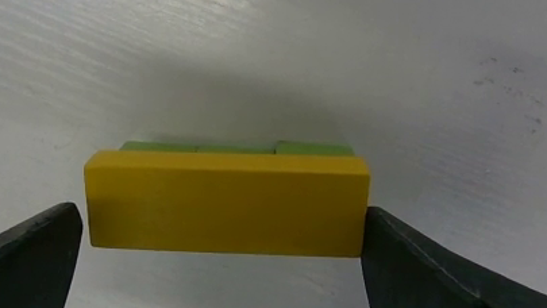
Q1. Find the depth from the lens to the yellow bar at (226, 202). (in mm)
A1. The distance from the camera to the yellow bar at (226, 202) is 141 mm.

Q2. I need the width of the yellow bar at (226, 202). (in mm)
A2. The true width of the yellow bar at (226, 202) is 27 mm.

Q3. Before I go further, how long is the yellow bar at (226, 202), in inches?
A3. The real-world length of the yellow bar at (226, 202) comes to approximately 2.9 in.

